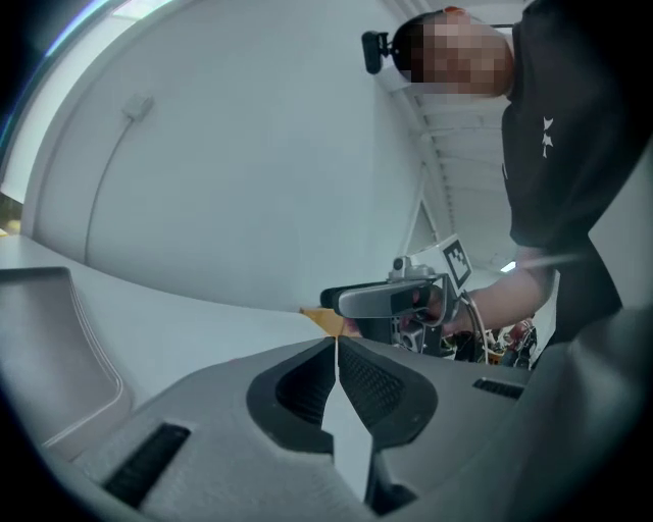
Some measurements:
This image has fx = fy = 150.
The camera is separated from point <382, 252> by 1.270 m.
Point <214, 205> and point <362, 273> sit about 1.005 m from each other.
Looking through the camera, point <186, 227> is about 0.399 m away.
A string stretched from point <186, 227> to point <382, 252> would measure 1.275 m.
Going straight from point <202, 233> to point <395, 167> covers 1.369 m.
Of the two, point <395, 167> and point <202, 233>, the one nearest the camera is point <202, 233>.
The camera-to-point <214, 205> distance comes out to 0.443 m.
